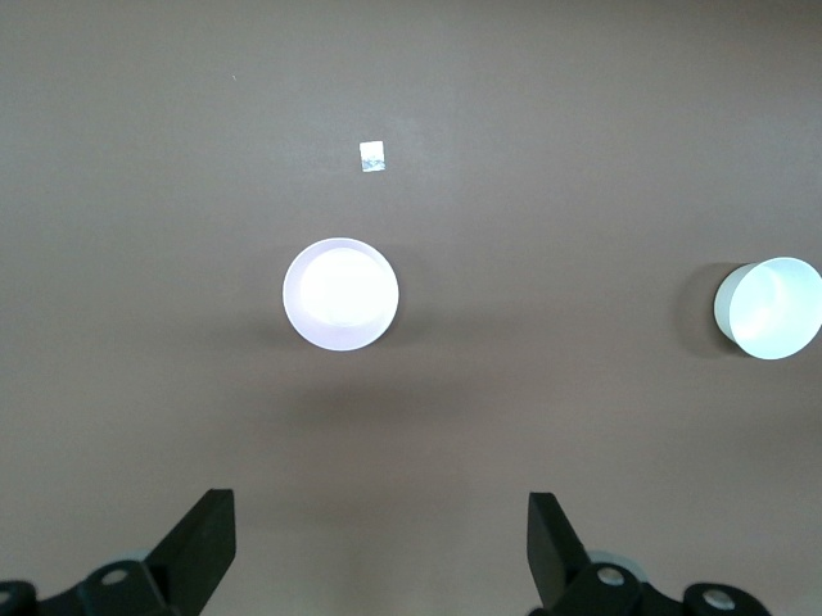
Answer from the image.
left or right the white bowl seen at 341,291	left
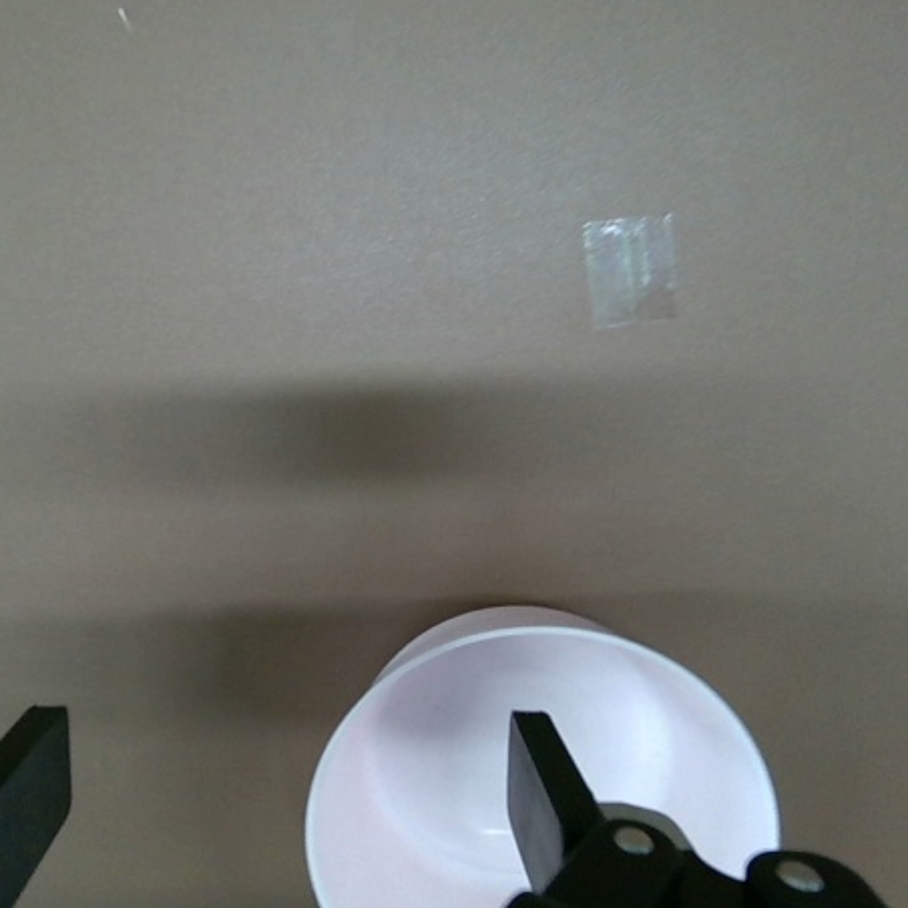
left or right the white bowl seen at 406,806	right
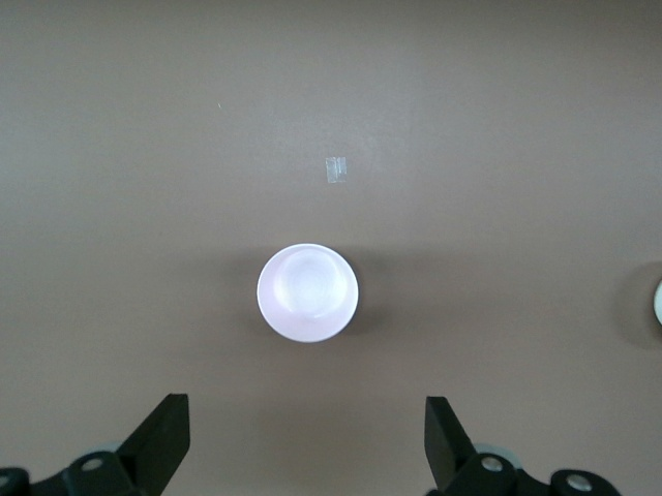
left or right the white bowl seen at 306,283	left
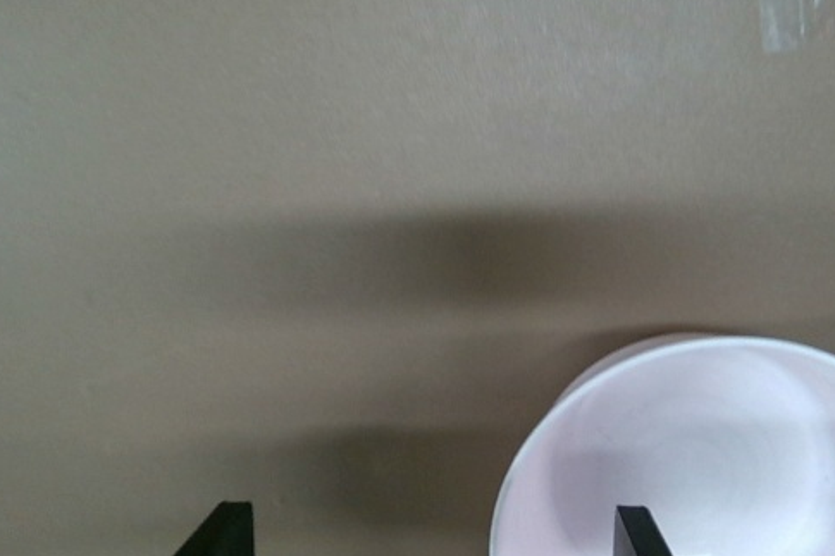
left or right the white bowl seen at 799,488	right
